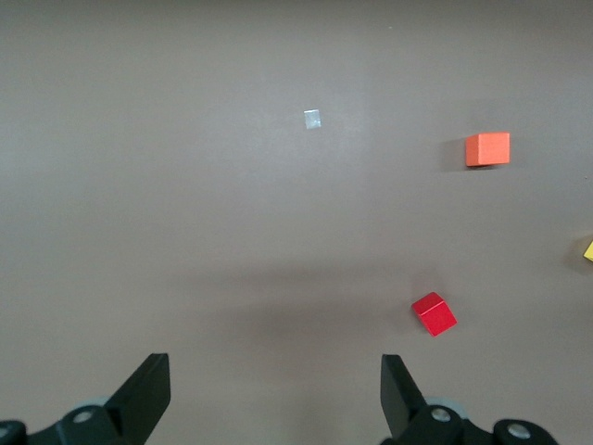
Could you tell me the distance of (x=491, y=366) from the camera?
0.659m

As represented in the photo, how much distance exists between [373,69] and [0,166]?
66.2 centimetres

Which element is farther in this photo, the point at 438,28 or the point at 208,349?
the point at 208,349

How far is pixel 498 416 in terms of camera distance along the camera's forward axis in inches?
26.42

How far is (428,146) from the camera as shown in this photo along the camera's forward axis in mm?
611

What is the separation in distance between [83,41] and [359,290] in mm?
631

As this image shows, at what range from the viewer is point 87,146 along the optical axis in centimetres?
61.3

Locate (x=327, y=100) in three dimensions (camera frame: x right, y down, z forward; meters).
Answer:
(0.047, -0.211, 0.602)

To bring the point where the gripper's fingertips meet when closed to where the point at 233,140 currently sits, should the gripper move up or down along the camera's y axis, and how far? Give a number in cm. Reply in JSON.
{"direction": "up", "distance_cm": 20.9}

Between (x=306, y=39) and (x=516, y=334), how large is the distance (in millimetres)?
640

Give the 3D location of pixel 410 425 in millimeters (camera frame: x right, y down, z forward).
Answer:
(32, 58, 104)

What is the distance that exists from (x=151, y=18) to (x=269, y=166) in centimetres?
30.9

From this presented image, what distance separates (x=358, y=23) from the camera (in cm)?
58.7

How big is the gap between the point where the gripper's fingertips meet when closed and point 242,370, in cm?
54.5

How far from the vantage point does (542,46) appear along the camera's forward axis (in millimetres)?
591

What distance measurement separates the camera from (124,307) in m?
0.647

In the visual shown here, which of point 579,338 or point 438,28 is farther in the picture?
point 579,338

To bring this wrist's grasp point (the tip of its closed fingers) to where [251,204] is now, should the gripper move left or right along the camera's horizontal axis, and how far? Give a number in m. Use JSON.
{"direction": "left", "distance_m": 0.073}

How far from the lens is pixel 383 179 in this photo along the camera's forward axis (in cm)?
61.8

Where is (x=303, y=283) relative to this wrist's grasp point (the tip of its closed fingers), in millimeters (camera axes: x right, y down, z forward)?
(18, 39, 477)

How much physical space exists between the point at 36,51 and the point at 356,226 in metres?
0.613

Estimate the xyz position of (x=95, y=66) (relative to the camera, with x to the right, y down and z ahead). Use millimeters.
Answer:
(-341, -269, 596)

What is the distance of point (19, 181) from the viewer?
0.621 metres

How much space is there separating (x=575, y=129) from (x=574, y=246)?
0.665 ft

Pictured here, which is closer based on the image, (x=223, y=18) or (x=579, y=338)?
(x=223, y=18)
